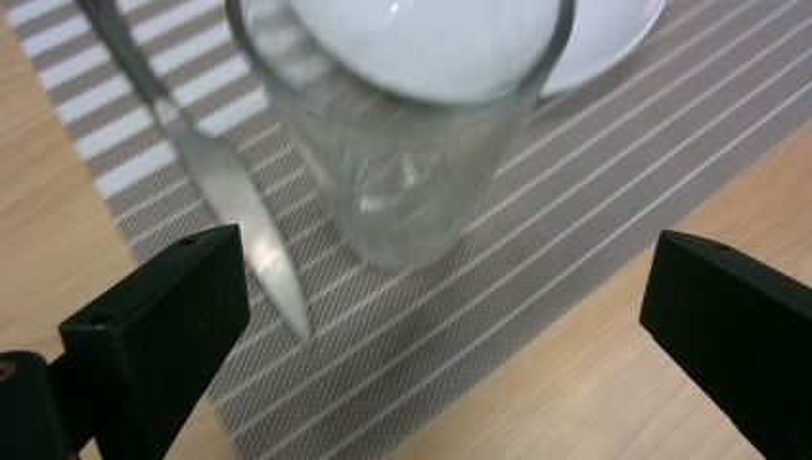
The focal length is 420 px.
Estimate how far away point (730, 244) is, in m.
0.173
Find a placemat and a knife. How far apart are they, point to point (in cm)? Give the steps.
Placemat: pixel (573, 173), depth ≈ 18.2 cm
Knife: pixel (221, 181), depth ≈ 17.8 cm
Offset in the image plane ≈ 15.3 cm
Depth offset = 18.2 − 17.8 = 0.4 cm
Total distance = √(offset in the image plane² + depth offset²) = √(15.3² + 0.4²) = 15.3 cm
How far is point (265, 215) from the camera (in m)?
0.174
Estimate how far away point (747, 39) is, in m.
0.204
